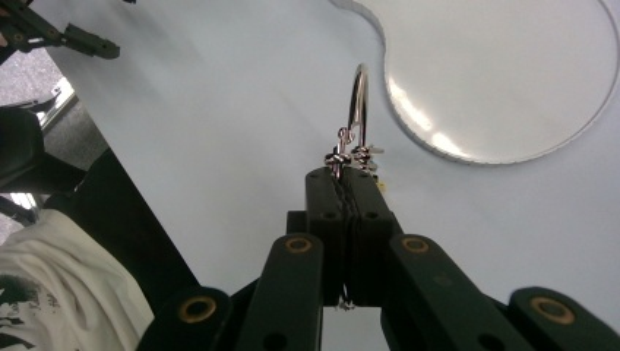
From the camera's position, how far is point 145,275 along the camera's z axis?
41.6cm

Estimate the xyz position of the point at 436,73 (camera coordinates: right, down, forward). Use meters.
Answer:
(0.106, -0.084, 0.263)

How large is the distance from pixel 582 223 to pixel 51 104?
1578 millimetres

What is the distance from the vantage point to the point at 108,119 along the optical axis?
0.36 metres

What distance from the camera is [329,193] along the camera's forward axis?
3.76 inches

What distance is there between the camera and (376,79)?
0.943 ft

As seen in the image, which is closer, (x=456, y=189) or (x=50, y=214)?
(x=456, y=189)

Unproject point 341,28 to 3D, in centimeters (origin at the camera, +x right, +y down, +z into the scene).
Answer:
(3.0, -13.9, 30.0)

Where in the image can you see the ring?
(358,103)

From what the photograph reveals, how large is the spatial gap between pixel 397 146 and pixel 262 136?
0.13m

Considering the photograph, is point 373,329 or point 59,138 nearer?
point 373,329

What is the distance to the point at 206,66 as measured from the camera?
1.098 feet

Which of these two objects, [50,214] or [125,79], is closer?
[125,79]

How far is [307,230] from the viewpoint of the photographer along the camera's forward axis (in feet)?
0.27

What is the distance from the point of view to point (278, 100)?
0.31 m

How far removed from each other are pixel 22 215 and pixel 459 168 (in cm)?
154.3

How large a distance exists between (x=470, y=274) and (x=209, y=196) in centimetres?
24.7

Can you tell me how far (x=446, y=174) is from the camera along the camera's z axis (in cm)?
26.6
